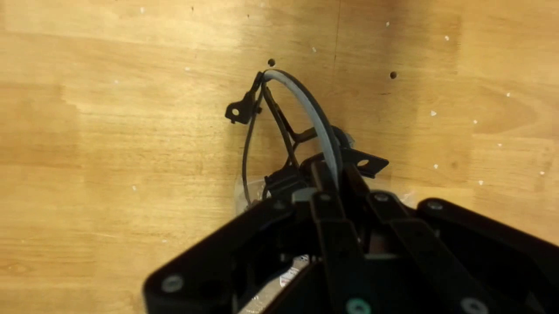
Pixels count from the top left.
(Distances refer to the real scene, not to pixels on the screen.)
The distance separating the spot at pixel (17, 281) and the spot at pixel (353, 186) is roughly 46.6 centimeters.
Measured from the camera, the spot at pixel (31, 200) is 39.4 centimeters away.
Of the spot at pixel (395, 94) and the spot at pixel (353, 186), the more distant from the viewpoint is the spot at pixel (395, 94).
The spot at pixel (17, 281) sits 40.1 centimeters from the camera.
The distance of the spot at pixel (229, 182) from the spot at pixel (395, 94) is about 24.7 centimeters.
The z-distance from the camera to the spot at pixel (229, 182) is 41.3 centimeters.
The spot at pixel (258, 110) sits 40.8 centimeters from the camera.
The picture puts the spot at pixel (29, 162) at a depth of 39.0 centimeters.
